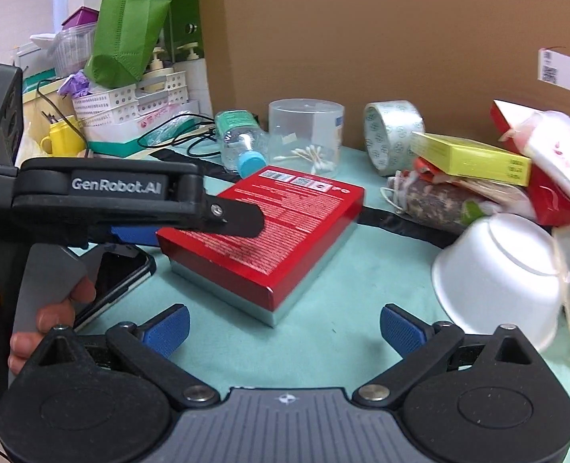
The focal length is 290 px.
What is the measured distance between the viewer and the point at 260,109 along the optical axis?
0.498 metres

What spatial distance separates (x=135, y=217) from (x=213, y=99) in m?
0.544

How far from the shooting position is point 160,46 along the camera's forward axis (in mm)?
596

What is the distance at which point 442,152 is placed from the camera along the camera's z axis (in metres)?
0.178

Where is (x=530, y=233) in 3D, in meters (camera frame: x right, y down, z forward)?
(0.167, 0.001, 0.152)

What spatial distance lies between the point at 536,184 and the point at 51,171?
0.280 meters

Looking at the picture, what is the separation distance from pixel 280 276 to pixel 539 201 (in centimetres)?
19.3

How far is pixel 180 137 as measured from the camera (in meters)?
0.521

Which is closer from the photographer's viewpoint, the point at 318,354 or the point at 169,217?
the point at 169,217

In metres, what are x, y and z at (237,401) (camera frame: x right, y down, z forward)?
(-0.010, 0.036, 0.055)

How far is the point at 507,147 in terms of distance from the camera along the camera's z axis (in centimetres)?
17.7

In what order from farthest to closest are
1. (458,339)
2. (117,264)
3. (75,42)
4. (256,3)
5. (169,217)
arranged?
(75,42), (256,3), (117,264), (169,217), (458,339)

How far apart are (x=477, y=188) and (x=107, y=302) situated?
0.274 m

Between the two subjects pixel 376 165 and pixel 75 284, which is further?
pixel 376 165

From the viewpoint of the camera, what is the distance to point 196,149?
451mm

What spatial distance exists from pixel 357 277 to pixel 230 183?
0.645 feet

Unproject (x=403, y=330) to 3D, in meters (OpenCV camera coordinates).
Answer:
(0.047, 0.039, 0.108)

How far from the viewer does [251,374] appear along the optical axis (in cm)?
14.7

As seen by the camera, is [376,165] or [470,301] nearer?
[470,301]

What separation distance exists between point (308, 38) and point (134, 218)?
39.9cm

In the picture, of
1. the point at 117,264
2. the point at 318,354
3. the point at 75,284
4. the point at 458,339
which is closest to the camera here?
the point at 458,339

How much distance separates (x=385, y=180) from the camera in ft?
1.105

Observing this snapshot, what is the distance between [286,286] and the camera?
16.8 cm
